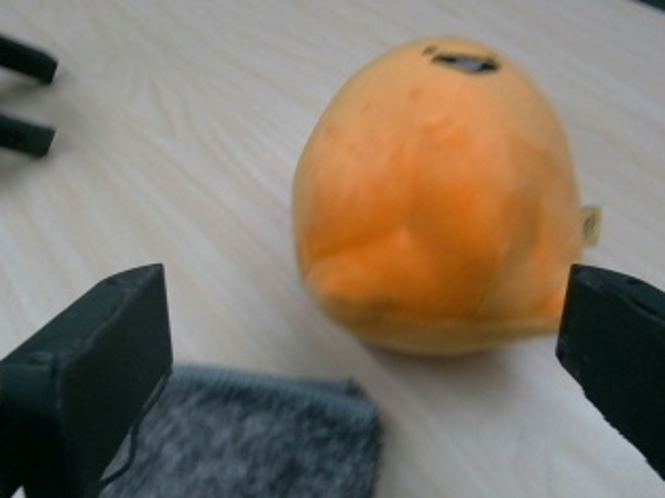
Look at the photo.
### Determine the physical width of the orange plush at x=438, y=241. [centimetres] Tell me briefly.
My estimate is 11.1 cm.

### Camera-wise, the small yellow tag at x=594, y=226 or the grey fuzzy cloth at x=252, y=437, which is closer? Tell me briefly.
That's the grey fuzzy cloth.

### Give me the range from the camera to the orange plush at x=438, y=241. [centimetres] Tell me briefly.
Looks like 15.7 cm.

